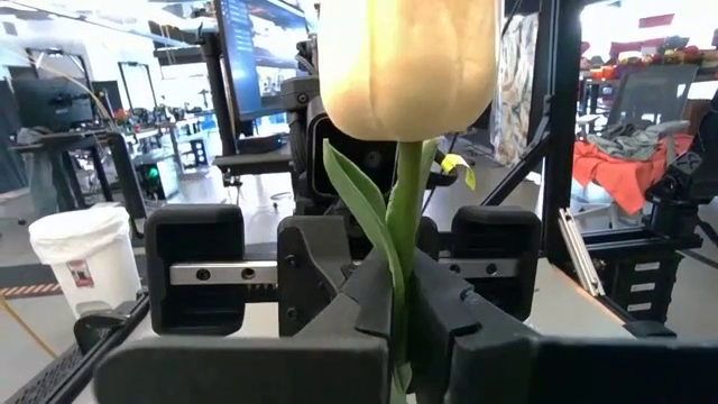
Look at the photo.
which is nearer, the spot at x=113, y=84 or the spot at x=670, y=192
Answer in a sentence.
Of the spot at x=113, y=84 and the spot at x=670, y=192, the one in front from the camera's view is the spot at x=670, y=192.
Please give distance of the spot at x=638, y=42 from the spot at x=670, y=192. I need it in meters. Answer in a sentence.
distance from the spot at x=638, y=42 to the spot at x=670, y=192 is roughly 4.12 m
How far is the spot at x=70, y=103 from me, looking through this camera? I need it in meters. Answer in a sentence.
From the viewpoint of this photo, the spot at x=70, y=103 is 3.36 m away.
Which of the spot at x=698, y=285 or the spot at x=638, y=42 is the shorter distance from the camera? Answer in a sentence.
Comparing the spot at x=698, y=285 and the spot at x=638, y=42, the smaller distance from the camera belongs to the spot at x=698, y=285.
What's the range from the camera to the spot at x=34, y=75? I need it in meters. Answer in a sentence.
The photo places the spot at x=34, y=75 at a depth of 3.44 m.
